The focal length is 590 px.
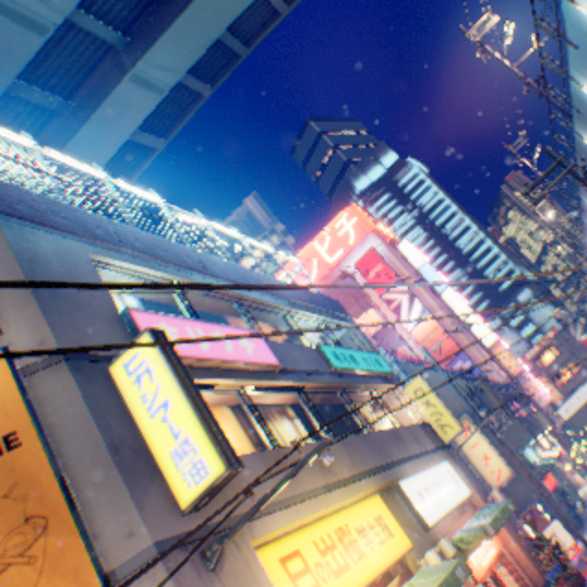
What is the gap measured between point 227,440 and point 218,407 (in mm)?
3926

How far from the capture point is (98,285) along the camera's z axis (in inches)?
142

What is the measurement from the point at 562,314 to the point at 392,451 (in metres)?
66.8

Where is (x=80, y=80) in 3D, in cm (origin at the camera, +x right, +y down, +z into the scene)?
(-839, -869, 2415)

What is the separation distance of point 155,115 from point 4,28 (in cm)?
879

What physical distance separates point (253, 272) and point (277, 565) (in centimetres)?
1025

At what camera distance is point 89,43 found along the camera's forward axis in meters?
23.0

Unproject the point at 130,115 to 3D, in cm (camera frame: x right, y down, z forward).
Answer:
(-663, -754, 2493)

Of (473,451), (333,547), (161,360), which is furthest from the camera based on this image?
(473,451)

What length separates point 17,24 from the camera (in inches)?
772

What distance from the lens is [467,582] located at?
15.2 meters

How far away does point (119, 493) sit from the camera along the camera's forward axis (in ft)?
27.7

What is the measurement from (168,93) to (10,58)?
20.4 ft

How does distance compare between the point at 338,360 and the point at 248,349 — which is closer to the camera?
the point at 248,349

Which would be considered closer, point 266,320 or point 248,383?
point 248,383

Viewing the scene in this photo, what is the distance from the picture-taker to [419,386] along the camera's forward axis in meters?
22.5

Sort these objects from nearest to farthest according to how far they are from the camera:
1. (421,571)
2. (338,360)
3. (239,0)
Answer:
(421,571) → (338,360) → (239,0)

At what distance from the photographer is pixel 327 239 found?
62435 mm

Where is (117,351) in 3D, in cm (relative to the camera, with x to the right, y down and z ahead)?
(-273, 81, 1044)

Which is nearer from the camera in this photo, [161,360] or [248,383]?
[161,360]

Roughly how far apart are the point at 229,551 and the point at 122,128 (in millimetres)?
20261

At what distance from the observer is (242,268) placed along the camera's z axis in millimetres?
18352

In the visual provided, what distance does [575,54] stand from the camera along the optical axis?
1725cm
